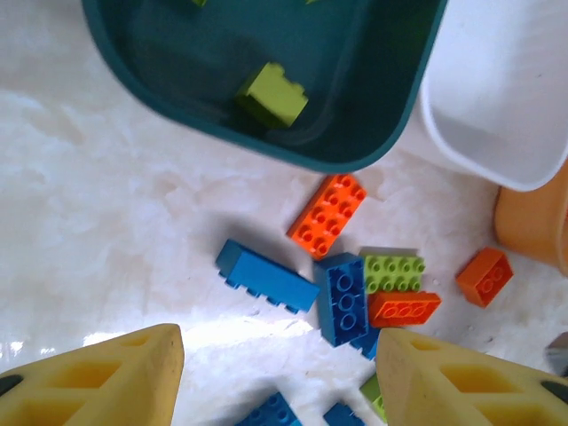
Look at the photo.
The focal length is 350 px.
In gripper coordinates, the vertical delta from the gripper's pointing axis to the white tub at (497, 115) is 0.017 m up.
The arm's lateral step to align the jaws with the orange tub at (532, 223) is 0.218 m to the right.
Relative to the gripper, the white tub at (497, 115) is on the right.
